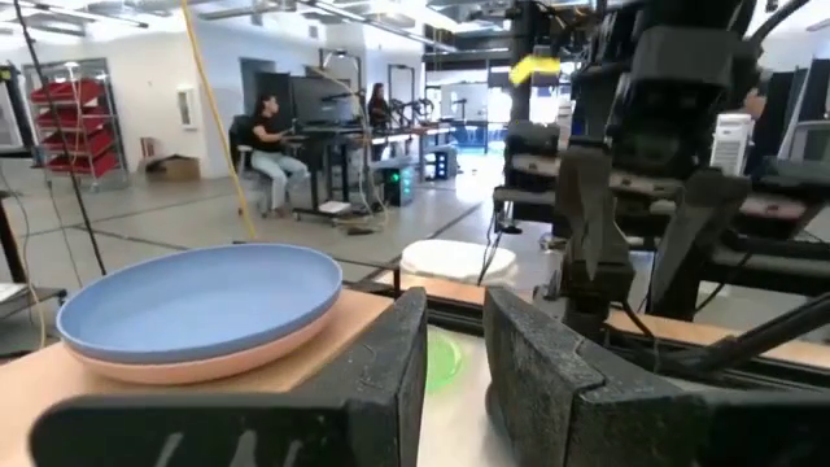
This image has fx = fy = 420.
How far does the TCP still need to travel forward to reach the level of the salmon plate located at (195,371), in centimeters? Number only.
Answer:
11.0
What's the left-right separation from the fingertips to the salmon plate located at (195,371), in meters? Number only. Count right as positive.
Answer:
-0.144
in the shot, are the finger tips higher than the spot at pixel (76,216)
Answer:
no
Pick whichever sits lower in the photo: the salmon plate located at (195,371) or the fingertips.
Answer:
the salmon plate located at (195,371)
